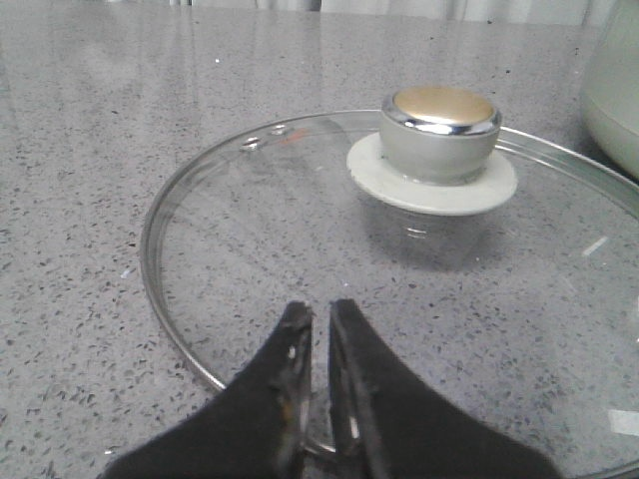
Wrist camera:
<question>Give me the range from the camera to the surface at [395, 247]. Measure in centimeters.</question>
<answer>~21.9 cm.</answer>
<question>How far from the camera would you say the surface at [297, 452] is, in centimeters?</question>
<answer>~5.6 cm.</answer>
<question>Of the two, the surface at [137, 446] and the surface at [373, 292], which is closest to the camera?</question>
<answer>The surface at [137, 446].</answer>
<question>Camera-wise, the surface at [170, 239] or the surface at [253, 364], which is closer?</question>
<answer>The surface at [253, 364].</answer>
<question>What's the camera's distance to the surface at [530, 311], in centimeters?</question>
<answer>~19.1 cm.</answer>
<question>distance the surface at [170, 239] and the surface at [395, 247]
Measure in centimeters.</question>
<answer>~10.0 cm.</answer>
